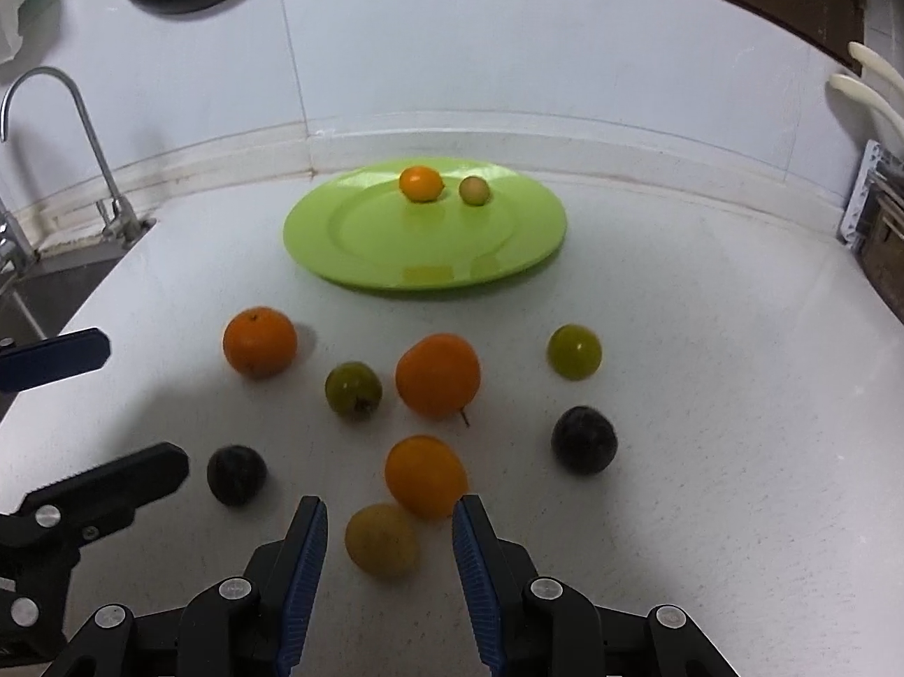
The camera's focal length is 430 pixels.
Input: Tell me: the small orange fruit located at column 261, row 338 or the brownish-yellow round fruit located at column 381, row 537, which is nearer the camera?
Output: Of the small orange fruit located at column 261, row 338 and the brownish-yellow round fruit located at column 381, row 537, the one in front from the camera's view is the brownish-yellow round fruit.
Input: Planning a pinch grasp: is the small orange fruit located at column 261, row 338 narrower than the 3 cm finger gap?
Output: No
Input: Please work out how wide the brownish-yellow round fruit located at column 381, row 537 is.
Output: The physical width of the brownish-yellow round fruit located at column 381, row 537 comes out to 2.6 cm.
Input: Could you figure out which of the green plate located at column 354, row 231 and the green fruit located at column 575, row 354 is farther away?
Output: Between the green plate located at column 354, row 231 and the green fruit located at column 575, row 354, the more distant from the lens is the green plate.
